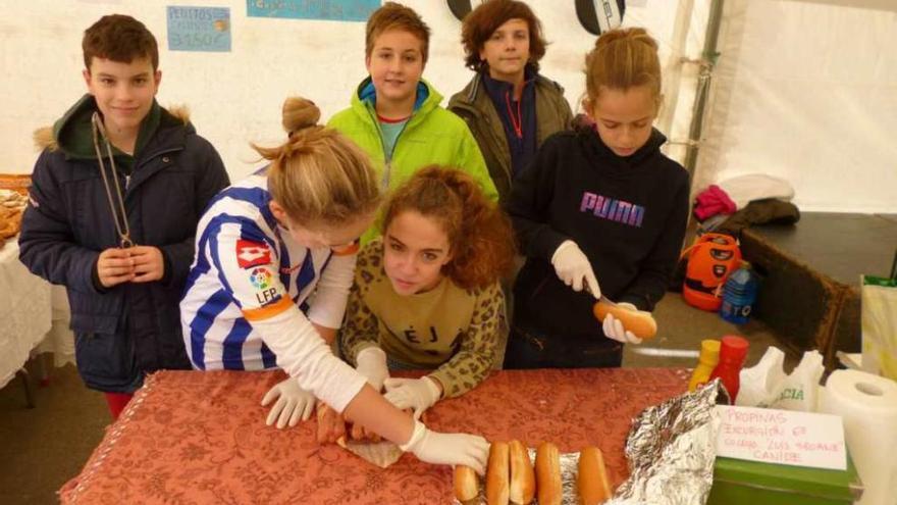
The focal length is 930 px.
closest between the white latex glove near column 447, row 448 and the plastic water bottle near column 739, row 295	The white latex glove
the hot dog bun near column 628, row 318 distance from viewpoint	6.5 feet
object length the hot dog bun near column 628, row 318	0.5 feet
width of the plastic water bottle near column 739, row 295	0.5 feet
